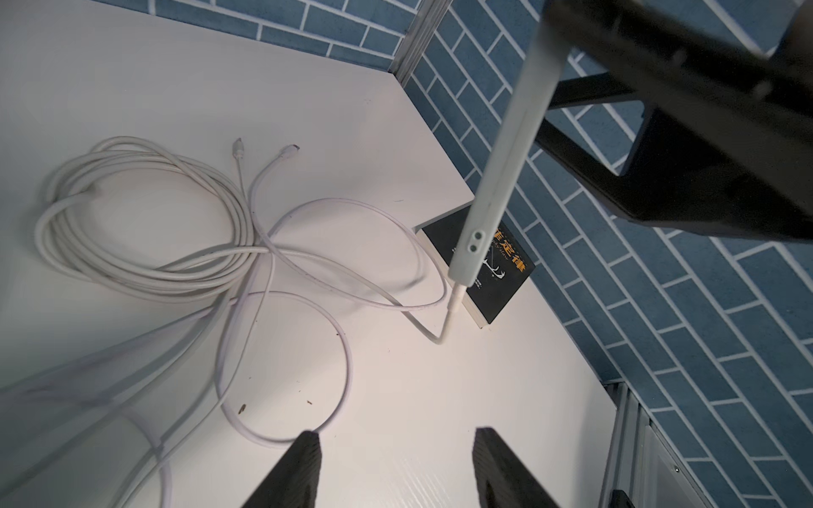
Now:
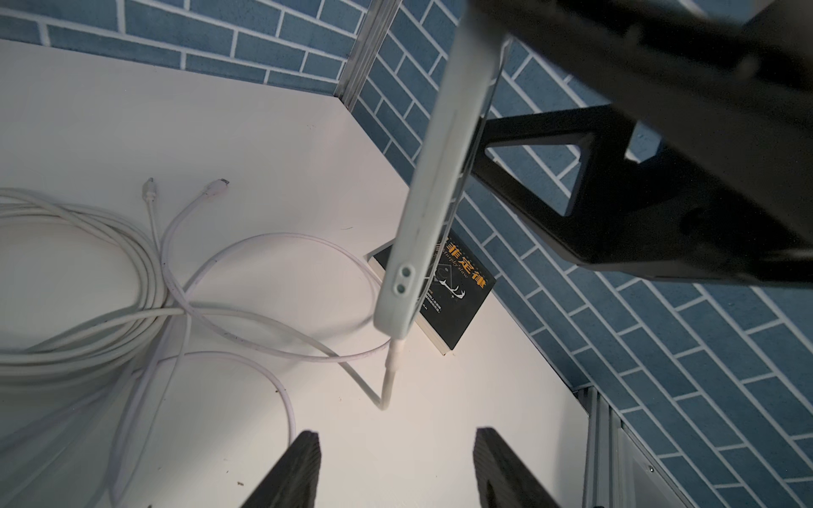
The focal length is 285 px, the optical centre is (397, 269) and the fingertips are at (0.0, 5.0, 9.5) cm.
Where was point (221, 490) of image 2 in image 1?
[294, 405]
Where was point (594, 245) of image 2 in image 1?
[645, 204]
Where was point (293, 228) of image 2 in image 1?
[352, 195]
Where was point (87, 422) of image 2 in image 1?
[200, 332]
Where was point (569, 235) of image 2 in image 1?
[622, 194]
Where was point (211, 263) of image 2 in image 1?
[287, 218]
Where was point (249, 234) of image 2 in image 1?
[316, 196]
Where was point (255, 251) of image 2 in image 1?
[322, 211]
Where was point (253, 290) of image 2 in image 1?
[322, 243]
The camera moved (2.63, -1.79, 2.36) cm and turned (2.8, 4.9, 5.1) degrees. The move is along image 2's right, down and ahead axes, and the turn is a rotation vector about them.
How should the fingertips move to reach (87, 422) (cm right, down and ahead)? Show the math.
In image 1: (200, 332)
Lens distortion: small
With the camera's turn undone = (200, 332) rotated by (-2.8, -4.9, -5.1) degrees = (166, 371)
Disparity in x = 166 - 87 = 79 px
Pixels from centre = 166 - 397 = -231 px
Depth = (focal length * move right - pixels from centre * move ahead) / disparity = (285 * 2.63 - (-231) * 2.36) / 79 = (749.55 - (-545.16)) / 79 = 1294.71 / 79 = 16.4 cm
Right of the camera ≈ -18.0 cm
Down from the camera ≈ 8.2 cm
Offset = (right, down, depth) - fingertips = (-18.0, 8.2, 16.4) - (0.0, 5.0, 9.5) = (-18.0, 3.2, 6.9) cm
Is that point where the fingertips would close? no
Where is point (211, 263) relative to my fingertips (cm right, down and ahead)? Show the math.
In image 1: (287, 218)
Lens distortion: small
With the camera's turn undone = (287, 218) rotated by (-2.8, -4.9, -5.1) degrees = (255, 242)
Disparity in x = 255 - 211 = 44 px
Pixels from centre = 255 - 397 = -142 px
Depth = (focal length * move right - pixels from centre * move ahead) / disparity = (285 * 2.63 - (-142) * 2.36) / 44 = (749.55 - (-335.12)) / 44 = 1084.67 / 44 = 24.7 cm
Right of the camera = (x - centre x) * depth / focal length = (211 - 397) * 24.7 / 285 = -16.1 cm
Down from the camera = (y - centre y) * depth / focal length = (263 - 269) * 24.7 / 285 = -0.5 cm
Offset = (right, down, depth) - fingertips = (-16.1, -0.5, 24.7) - (0.0, 5.0, 9.5) = (-16.1, -5.5, 15.2) cm
Is that point where the fingertips would close? no
